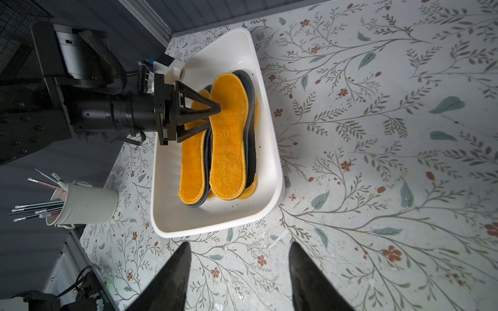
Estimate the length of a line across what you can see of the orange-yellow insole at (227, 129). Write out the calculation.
True size ~ 23.1 cm
Edges: (226, 199), (229, 73)
Apparent size = sqrt((229 - 226)**2 + (199 - 73)**2) = 126 px
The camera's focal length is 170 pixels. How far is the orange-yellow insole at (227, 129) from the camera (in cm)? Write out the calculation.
Distance = focal length * true size / apparent size = 170 * 23.1 / 126 = 31.2 cm
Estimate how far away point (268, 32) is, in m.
0.407
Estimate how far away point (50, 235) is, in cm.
53.8
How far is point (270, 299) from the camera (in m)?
0.246
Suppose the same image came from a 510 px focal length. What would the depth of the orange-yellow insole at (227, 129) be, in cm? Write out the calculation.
Distance = focal length * true size / apparent size = 510 * 23.1 / 126 = 93.5 cm
